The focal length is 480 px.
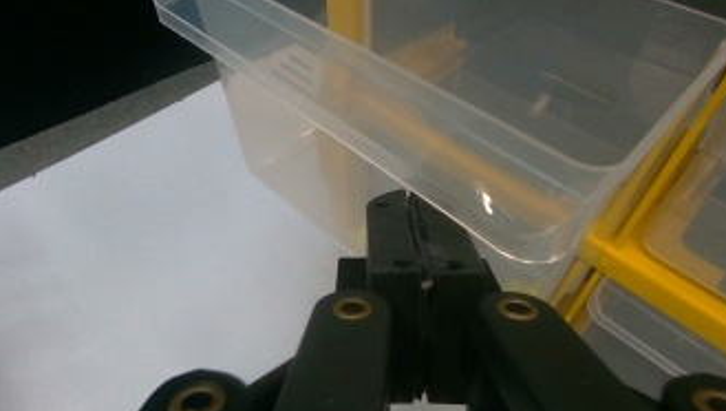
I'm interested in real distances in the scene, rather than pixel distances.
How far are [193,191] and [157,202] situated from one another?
0.025 metres

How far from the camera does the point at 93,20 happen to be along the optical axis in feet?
3.503

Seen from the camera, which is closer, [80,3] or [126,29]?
[80,3]

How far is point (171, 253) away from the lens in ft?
1.000

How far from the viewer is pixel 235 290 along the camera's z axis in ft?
0.941

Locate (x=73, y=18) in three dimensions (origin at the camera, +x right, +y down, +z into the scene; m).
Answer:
(-0.633, -0.409, 1.039)

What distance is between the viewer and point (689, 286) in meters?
0.149

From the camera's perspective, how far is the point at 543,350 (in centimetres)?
6.4

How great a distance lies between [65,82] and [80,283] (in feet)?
3.394

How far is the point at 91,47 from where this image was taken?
1102mm

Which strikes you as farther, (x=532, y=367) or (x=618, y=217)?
(x=618, y=217)

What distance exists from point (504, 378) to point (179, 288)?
0.855ft

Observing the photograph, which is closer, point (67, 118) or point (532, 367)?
point (532, 367)

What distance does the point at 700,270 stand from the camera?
0.144m

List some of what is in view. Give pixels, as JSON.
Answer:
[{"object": "clear drawer", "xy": [466, 109]}]

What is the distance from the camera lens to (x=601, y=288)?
0.167 m

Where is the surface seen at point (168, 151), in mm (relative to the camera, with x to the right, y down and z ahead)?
(-149, -41, 365)

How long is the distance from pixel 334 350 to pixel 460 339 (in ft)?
0.088
